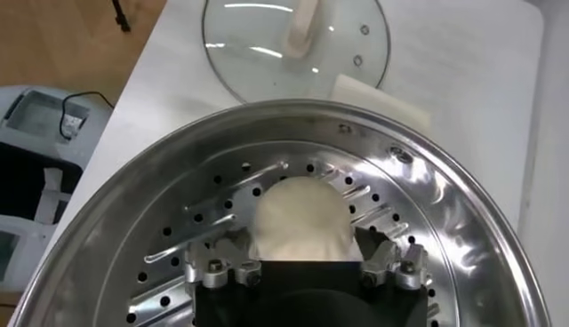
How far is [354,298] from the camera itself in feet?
0.45

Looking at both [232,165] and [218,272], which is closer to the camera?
[218,272]

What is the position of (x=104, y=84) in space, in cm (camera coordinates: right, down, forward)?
(-71.2, -31.9, 113.6)

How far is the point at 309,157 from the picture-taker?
0.832ft

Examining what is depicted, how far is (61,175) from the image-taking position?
2.640 feet

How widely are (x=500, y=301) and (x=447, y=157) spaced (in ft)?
0.33

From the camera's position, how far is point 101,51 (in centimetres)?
116.0

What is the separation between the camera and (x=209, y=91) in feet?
1.34

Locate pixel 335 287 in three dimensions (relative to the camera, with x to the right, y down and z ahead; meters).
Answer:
(0.024, 0.061, 0.148)

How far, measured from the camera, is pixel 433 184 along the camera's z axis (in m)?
0.21

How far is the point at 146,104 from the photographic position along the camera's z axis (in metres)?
0.39

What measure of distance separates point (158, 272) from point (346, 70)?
36.3 cm

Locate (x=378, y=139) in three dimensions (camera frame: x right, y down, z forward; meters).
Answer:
(0.062, -0.019, 0.203)

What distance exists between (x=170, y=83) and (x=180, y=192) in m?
0.25

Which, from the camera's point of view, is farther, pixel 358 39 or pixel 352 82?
pixel 358 39

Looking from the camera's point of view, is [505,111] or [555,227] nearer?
[555,227]

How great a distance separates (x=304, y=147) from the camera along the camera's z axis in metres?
0.25

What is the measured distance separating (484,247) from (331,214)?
0.10 meters

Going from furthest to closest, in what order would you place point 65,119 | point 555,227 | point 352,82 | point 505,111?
1. point 65,119
2. point 505,111
3. point 555,227
4. point 352,82

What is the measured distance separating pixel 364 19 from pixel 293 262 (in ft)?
1.42

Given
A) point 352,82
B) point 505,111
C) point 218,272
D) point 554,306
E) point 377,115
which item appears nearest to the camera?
point 218,272

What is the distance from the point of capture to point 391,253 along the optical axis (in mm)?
172

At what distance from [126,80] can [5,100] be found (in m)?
0.38
